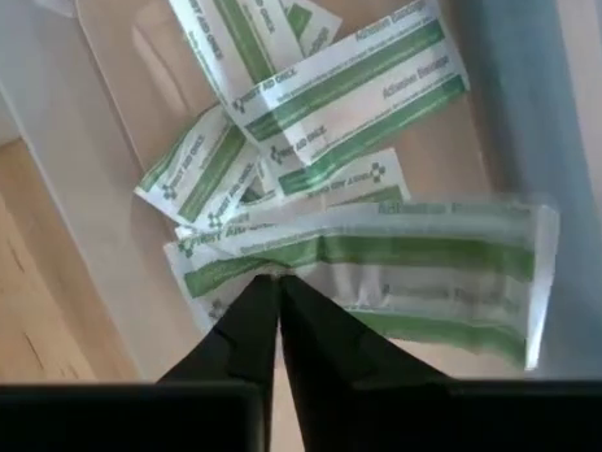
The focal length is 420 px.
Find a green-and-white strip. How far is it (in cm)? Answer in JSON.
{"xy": [339, 101], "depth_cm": 13.8}
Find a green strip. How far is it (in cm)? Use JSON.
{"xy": [283, 116], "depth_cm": 13.4}
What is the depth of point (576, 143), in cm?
13.3
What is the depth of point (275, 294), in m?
0.09
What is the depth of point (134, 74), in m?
0.15
